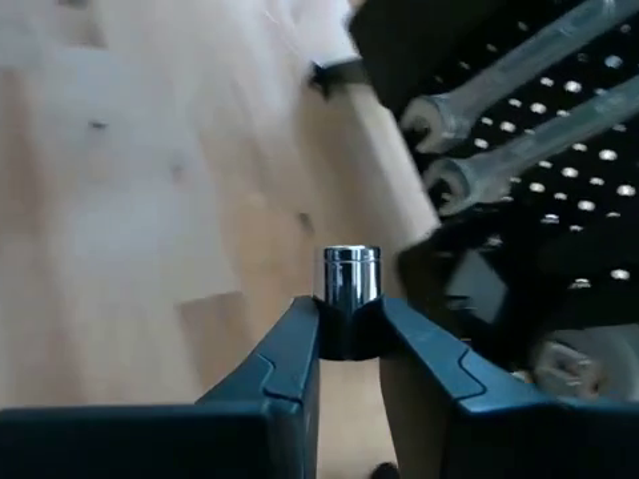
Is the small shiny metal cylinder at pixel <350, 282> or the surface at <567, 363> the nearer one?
Out of the small shiny metal cylinder at pixel <350, 282> and the surface at <567, 363>, closest to the camera is the small shiny metal cylinder at pixel <350, 282>.
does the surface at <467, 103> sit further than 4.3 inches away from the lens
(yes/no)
Yes.
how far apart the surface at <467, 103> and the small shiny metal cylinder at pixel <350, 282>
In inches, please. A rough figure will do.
The straight-line distance between the surface at <467, 103> and the small shiny metal cylinder at pixel <350, 282> is 7 inches.
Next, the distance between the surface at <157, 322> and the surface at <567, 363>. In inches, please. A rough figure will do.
Taking depth into account, the surface at <157, 322> and the surface at <567, 363> are 9 inches apart.
